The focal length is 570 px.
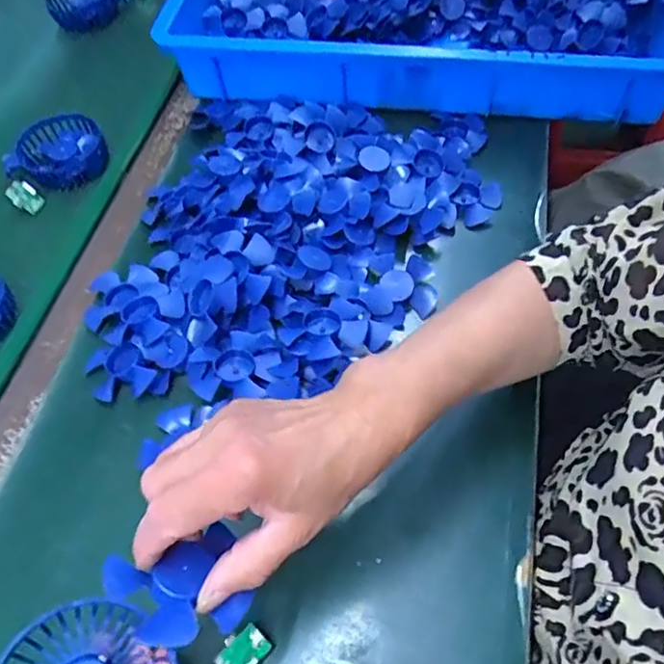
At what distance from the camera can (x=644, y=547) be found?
0.270 metres

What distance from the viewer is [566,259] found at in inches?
14.34

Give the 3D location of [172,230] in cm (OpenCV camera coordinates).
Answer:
(-15.1, -9.5, 56.4)

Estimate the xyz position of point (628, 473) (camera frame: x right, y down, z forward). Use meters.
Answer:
(0.158, 0.075, 0.291)

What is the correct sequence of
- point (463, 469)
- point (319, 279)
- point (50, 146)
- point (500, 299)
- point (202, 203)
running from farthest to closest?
point (50, 146), point (202, 203), point (319, 279), point (463, 469), point (500, 299)

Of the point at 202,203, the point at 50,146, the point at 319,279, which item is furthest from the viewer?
the point at 50,146

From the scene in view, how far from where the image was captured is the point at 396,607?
37.6cm

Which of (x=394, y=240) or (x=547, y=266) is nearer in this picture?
(x=547, y=266)

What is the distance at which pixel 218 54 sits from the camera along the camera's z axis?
625mm

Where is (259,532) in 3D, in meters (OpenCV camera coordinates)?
(-0.035, 0.098, 0.276)

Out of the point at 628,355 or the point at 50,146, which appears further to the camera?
the point at 50,146

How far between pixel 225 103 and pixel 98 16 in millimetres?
253

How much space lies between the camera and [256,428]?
0.912 ft

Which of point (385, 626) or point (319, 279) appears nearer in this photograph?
point (385, 626)

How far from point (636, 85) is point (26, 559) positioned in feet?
2.224

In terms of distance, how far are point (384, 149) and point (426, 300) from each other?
169 millimetres

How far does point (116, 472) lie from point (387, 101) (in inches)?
18.70

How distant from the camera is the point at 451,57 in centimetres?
58.4

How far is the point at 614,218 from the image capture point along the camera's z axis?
37.3cm

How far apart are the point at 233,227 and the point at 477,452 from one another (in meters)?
0.281

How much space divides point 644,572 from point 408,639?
6.47 inches

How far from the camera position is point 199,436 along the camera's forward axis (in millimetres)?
288

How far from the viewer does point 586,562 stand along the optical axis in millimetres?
315
